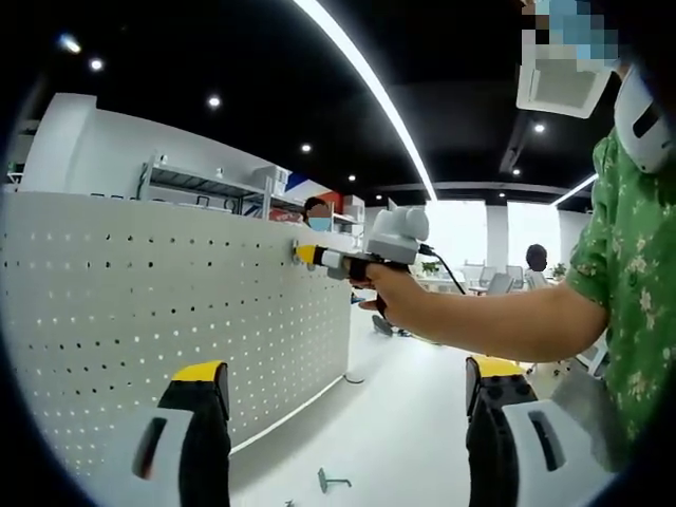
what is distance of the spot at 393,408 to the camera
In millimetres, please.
397 mm

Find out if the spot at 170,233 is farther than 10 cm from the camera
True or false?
true

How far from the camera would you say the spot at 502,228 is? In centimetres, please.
468.0 cm

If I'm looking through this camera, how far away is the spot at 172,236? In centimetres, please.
18.7 cm

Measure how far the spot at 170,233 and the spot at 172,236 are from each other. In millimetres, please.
4 mm

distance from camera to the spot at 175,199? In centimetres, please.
198.0 cm

